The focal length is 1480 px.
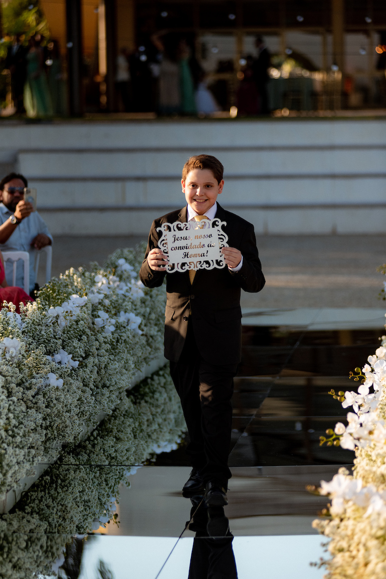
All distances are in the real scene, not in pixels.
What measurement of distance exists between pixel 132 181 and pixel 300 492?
89.8 feet

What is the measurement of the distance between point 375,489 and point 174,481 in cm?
345

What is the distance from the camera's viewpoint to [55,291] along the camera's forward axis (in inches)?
376

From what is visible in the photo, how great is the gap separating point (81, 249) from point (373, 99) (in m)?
12.8

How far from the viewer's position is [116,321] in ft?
32.5

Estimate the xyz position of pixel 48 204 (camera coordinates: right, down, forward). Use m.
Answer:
(-3.35, -1.97, 34.28)

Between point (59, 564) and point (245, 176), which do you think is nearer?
point (59, 564)

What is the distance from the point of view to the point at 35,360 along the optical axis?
7184 millimetres

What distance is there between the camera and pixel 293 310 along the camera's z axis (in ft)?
58.3

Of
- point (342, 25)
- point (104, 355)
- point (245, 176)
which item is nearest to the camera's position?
point (104, 355)

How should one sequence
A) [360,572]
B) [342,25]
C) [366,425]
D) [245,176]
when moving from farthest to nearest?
[342,25]
[245,176]
[366,425]
[360,572]

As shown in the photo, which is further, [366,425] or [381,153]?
[381,153]

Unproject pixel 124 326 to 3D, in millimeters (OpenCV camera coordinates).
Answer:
(-464, 250, 10008)

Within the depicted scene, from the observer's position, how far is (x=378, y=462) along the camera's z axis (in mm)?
5039

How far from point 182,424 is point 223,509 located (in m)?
2.82

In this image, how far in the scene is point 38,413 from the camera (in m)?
6.92

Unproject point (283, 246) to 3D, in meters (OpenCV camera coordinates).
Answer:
(1.81, -0.85, 29.56)

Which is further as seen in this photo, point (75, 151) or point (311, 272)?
point (75, 151)

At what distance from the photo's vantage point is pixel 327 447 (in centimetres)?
855

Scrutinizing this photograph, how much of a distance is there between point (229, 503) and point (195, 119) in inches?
1097

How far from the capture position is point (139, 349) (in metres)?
10.6

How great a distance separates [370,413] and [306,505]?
1.58 meters

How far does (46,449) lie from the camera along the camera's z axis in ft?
24.0
